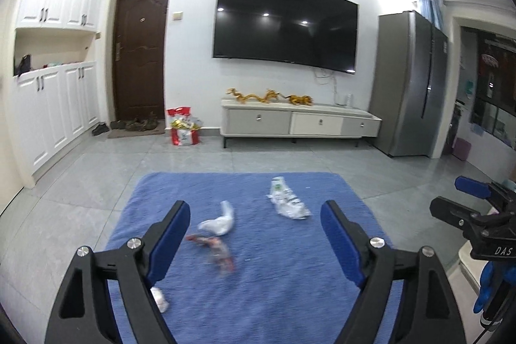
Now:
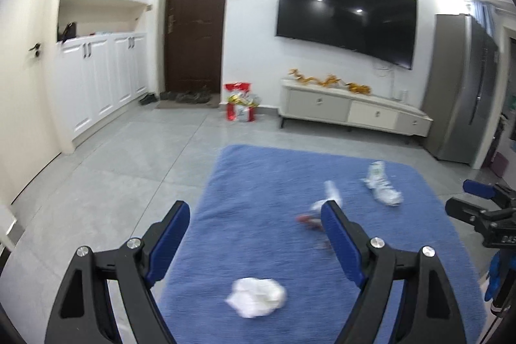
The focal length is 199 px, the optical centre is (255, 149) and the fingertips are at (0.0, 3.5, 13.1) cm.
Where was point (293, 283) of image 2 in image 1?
[179, 293]
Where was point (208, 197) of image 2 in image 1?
[121, 221]
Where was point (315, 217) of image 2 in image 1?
[202, 236]
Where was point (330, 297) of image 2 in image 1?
[212, 308]
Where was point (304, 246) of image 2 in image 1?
[192, 262]
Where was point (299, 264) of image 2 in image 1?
[186, 277]
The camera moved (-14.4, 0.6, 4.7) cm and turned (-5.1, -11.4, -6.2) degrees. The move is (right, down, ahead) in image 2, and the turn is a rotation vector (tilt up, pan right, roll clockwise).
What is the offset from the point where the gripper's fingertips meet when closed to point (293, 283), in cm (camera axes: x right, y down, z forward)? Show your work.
Same point in image 1: (179, 293)
Lens distortion: too large to triangulate
Estimated depth ≈ 22.7 cm
Right of the camera ≈ 5.2 cm
Down from the camera ≈ 18.7 cm
From the fingertips = (right, down, depth) − fingertips = (5.2, 18.7, 22.7) − (0.0, 3.5, 13.1) = (5.2, 15.2, 9.6) cm
Is that point where the fingertips would close? no
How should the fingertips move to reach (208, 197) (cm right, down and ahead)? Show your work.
Same point in image 1: (121, 221)
Lens distortion: too large to triangulate
Estimated depth ≈ 36.1 cm
Right of the camera ≈ -8.9 cm
Down from the camera ≈ 9.1 cm
From the fingertips = (right, down, depth) − fingertips = (-8.9, 9.1, 36.1) − (0.0, 3.5, 13.1) = (-8.9, 5.6, 23.0) cm
Is that point where the fingertips would close? no
